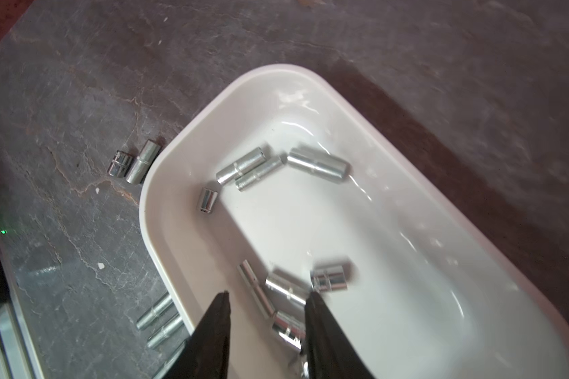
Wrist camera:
- What is the distance that the fingertips are from the storage box seen at (154,203)?
- 5.1 inches
